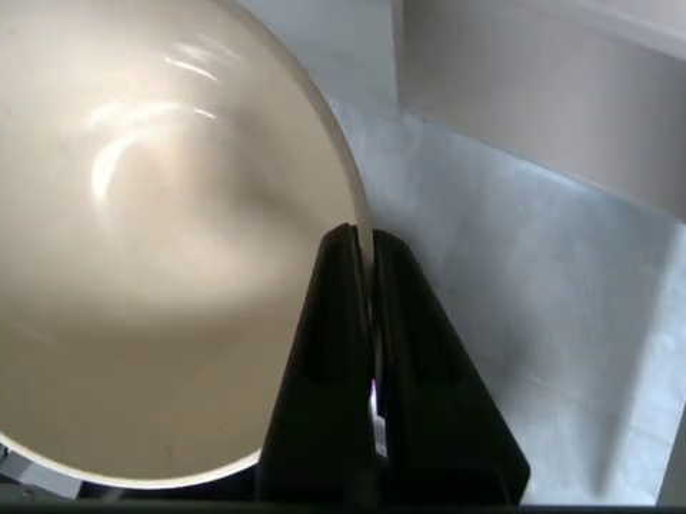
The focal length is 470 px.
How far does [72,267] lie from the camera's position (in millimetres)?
177

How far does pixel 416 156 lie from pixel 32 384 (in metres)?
0.529

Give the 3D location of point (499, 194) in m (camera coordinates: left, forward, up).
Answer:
(-0.198, 0.602, 0.079)

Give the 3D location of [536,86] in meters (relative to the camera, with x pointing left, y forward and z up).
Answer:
(-0.200, 0.492, 0.177)

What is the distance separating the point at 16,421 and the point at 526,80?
51.3cm

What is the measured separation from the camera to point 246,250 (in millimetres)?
177

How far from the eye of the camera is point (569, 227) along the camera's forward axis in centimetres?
59.3

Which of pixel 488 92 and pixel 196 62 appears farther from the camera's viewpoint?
pixel 488 92

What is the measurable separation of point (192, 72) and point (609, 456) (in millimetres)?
688

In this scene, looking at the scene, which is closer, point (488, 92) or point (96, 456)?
point (96, 456)

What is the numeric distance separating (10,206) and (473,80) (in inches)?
17.93

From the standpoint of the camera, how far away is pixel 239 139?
0.532ft

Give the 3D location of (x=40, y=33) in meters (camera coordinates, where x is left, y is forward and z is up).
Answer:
(0.092, 0.140, 0.068)

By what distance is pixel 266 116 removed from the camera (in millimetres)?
150

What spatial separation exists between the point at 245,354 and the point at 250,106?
87mm

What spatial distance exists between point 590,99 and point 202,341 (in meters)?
0.475

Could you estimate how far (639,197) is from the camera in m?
0.490

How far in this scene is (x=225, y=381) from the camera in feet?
0.549

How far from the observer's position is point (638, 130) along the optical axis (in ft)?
1.582

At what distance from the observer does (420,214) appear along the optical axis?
24.28 inches

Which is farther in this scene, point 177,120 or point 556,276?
point 556,276
